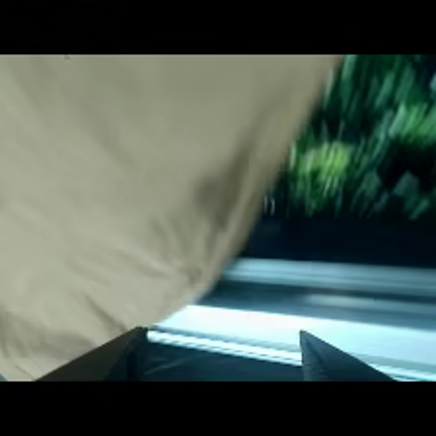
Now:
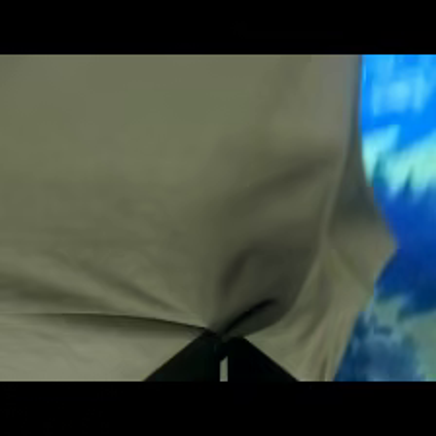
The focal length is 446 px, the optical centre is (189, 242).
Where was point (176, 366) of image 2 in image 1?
on the gripper
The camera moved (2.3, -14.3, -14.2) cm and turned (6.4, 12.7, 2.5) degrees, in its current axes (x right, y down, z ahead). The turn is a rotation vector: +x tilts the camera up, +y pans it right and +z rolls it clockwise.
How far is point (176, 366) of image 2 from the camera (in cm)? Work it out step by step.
Match in image 1: it moves with the camera, so can't triangulate
Depth: about 12.4 cm
